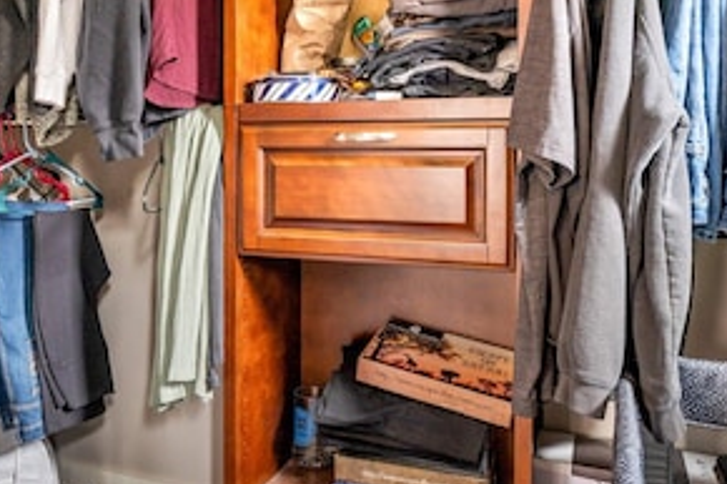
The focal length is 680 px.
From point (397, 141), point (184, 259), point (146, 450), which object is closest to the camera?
point (397, 141)

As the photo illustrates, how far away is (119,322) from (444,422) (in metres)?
0.94

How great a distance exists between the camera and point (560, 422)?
1666 millimetres

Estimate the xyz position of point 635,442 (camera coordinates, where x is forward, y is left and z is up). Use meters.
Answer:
(1.04, -0.36, -0.26)

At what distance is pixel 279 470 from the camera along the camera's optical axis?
1.61 metres

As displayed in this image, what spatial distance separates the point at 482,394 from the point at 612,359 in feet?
1.47

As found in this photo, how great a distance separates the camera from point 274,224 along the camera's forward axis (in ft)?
4.37

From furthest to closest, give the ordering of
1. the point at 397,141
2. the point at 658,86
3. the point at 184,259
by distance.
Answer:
the point at 184,259, the point at 397,141, the point at 658,86

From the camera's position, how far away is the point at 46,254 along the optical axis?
4.92 feet

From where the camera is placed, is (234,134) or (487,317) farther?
(487,317)

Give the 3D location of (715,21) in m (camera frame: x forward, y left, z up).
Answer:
(1.09, -0.53, 0.34)

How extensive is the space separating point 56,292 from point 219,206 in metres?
0.44

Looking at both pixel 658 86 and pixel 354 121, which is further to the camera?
pixel 354 121

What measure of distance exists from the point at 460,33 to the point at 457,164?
254mm

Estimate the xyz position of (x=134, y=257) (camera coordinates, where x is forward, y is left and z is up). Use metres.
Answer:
(1.84, 0.65, -0.04)

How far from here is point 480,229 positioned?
1216mm

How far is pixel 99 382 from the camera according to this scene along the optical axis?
64.6 inches

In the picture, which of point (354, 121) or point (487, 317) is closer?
point (354, 121)

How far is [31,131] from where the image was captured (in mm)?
1655

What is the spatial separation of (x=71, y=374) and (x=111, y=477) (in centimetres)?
55

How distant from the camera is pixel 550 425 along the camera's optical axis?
1662mm

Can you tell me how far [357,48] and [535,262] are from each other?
0.71m

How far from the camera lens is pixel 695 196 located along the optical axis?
3.62 feet
